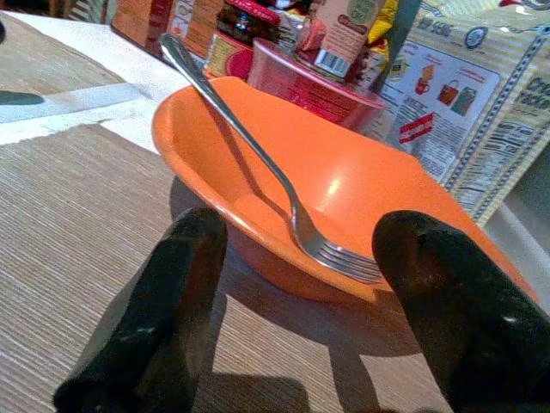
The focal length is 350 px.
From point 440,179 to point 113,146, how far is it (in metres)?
0.253

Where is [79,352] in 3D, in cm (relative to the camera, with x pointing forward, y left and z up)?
(11.0, 6.2, -4.7)

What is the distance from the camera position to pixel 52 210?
0.503ft

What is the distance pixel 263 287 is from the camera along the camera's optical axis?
166 millimetres

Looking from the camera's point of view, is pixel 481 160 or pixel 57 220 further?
pixel 481 160

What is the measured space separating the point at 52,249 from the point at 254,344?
0.290ft

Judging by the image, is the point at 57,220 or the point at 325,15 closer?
the point at 57,220

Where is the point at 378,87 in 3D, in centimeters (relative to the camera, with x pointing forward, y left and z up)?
(37.0, -11.1, 12.5)

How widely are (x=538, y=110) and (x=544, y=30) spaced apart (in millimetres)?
60

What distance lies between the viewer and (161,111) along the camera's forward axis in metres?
0.158

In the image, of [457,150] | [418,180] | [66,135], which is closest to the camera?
[66,135]

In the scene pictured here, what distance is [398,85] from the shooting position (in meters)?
0.337

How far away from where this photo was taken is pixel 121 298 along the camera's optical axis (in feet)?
0.205

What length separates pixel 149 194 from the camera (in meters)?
0.192

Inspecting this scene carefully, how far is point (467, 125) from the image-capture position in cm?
26.8

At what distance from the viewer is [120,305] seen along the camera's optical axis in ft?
0.201

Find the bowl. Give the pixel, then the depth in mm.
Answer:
(344, 181), 255 mm

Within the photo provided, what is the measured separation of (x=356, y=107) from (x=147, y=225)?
180mm
